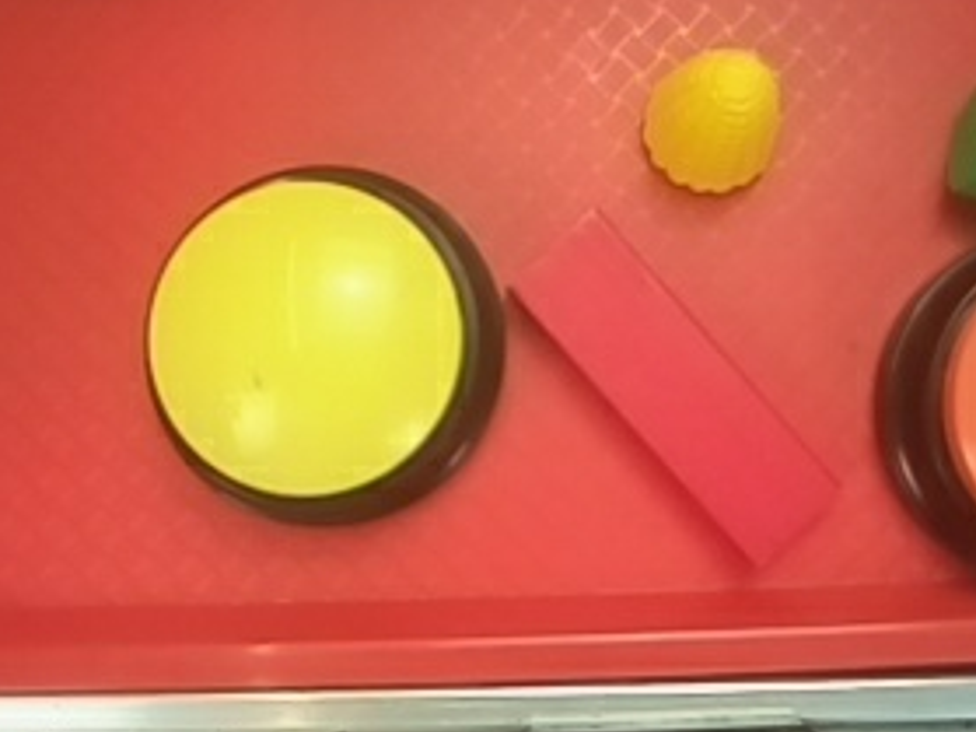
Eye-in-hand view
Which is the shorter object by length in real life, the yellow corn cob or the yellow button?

The yellow corn cob

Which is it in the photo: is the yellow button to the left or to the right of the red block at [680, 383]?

Left

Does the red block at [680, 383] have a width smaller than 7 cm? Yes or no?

Yes

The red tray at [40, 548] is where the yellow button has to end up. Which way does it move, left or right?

Left

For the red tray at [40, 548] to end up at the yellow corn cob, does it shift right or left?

Right

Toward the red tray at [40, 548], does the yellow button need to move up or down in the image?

Down

